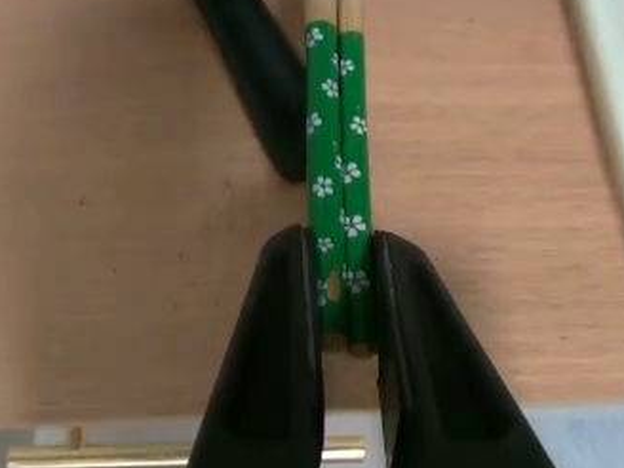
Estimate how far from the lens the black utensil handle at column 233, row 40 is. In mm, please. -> 175 mm
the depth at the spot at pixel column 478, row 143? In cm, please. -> 18.1 cm
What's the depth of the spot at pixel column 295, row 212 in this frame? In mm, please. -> 168 mm
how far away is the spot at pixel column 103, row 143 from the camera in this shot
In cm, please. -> 17.1 cm
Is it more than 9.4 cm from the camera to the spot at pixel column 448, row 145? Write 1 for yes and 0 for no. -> 1
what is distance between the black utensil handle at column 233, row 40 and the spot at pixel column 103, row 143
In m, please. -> 0.046 m
